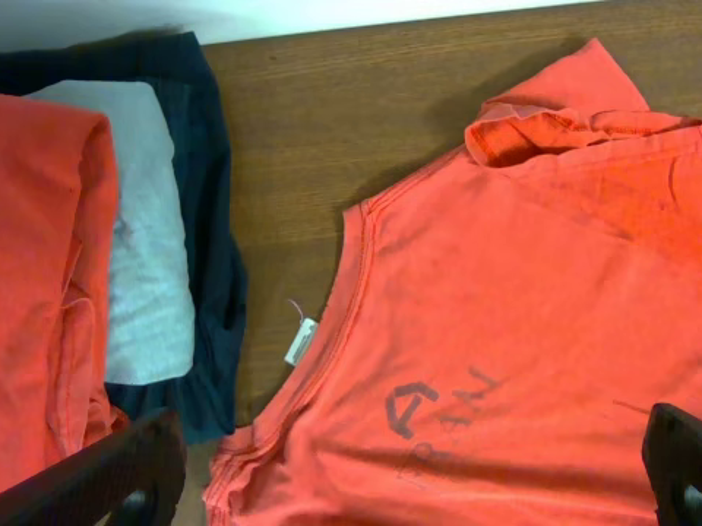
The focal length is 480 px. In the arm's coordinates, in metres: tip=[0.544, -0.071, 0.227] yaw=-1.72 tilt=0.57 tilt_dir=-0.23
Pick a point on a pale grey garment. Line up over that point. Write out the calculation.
Pale grey garment: at (151, 313)
Where the gripper would land: (400, 349)
Error right in the picture ≈ -0.136 m
Error up in the picture ≈ 0.024 m
Picture right, in the arm's axes = (cos(yaw), sin(yaw)) = (cos(-1.72), sin(-1.72)) = (-0.149, -0.989)
Picture up, in the arm's axes = (-sin(yaw), cos(yaw)) = (0.989, -0.149)
Move = error right * picture right + error up * picture up = -0.136 * (-0.149, -0.989) + 0.024 * (0.989, -0.149) = (0.044, 0.131) m
New position = tip + move = (0.544, -0.071) + (0.044, 0.131) = (0.588, 0.060) m
Distance to move = sqrt(0.044^2 + 0.131^2) = 0.138 m
Lined up before the move (within 0.02 m)? 0.138 >= 0.02, so no
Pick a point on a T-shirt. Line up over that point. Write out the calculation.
T-shirt: at (557, 298)
Where the gripper would land: (400, 349)
Error right in the picture ≈ 0.112 m
Error up in the picture ≈ 0.036 m
Picture right, in the arm's axes = (cos(yaw), sin(yaw)) = (cos(-1.72), sin(-1.72)) = (-0.149, -0.989)
Picture up, in the arm's axes = (-sin(yaw), cos(yaw)) = (0.989, -0.149)
Move = error right * picture right + error up * picture up = 0.112 * (-0.149, -0.989) + 0.036 * (0.989, -0.149) = (0.019, -0.116) m
New position = tip + move = (0.544, -0.071) + (0.019, -0.116) = (0.563, -0.187) m
Distance to move = sqrt(0.019^2 + (-0.116)^2) = 0.118 m
Lined up before the move (within 0.02 m)? 0.118 >= 0.02, so no
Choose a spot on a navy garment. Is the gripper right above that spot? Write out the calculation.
Navy garment: at (161, 60)
Where the gripper would land: (400, 349)
Error right in the picture ≈ -0.155 m
Error up in the picture ≈ 0.185 m
Picture right, in the arm's axes = (cos(yaw), sin(yaw)) = (cos(-1.72), sin(-1.72)) = (-0.149, -0.989)
Picture up, in the arm's axes = (-sin(yaw), cos(yaw)) = (0.989, -0.149)
Move = error right * picture right + error up * picture up = -0.155 * (-0.149, -0.989) + 0.185 * (0.989, -0.149) = (0.206, 0.126) m
New position = tip + move = (0.544, -0.071) + (0.206, 0.126) = (0.750, 0.055) m
Distance to move = sqrt(0.206^2 + 0.126^2) = 0.241 m
Lined up (within 0.02 m)? 0.241 >= 0.02, so no
